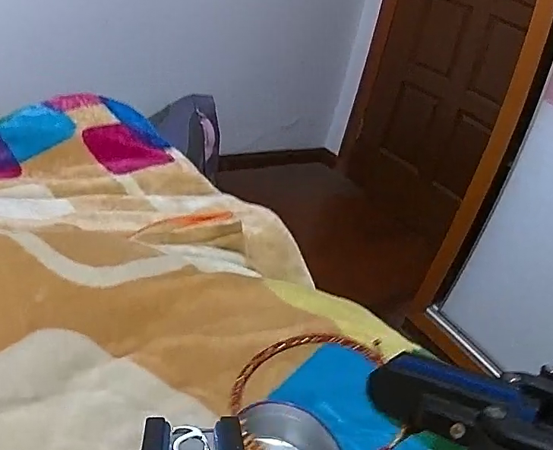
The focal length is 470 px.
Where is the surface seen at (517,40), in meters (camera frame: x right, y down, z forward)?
(0.916, -0.720, 1.491)

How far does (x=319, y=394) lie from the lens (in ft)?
0.90

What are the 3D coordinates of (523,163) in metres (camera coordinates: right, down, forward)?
(0.617, -0.178, 1.044)

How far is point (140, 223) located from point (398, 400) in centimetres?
40.7

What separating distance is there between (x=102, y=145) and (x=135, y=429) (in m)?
0.50

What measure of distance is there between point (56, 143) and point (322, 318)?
47.6 centimetres

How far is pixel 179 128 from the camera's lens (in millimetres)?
1413

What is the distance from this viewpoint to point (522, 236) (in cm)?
107.0

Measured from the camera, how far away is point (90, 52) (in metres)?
1.29

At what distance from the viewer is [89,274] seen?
0.30 metres

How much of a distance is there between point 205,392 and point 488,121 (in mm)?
1727

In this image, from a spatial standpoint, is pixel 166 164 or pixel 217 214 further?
pixel 166 164

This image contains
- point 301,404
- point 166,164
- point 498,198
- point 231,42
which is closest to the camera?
point 301,404

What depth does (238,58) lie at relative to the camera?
5.561ft

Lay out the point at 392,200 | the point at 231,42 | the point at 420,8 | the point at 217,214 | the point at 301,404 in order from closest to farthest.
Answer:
the point at 301,404 < the point at 217,214 < the point at 231,42 < the point at 420,8 < the point at 392,200

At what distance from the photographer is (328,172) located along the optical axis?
2272mm

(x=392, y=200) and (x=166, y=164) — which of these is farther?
(x=392, y=200)

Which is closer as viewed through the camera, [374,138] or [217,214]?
[217,214]

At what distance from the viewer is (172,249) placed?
16.60 inches

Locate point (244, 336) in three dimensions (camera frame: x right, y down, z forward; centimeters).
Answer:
(-2.1, 7.3, 30.1)

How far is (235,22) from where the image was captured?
5.228ft

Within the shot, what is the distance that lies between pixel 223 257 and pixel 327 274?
1.10m

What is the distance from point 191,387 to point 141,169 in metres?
0.44
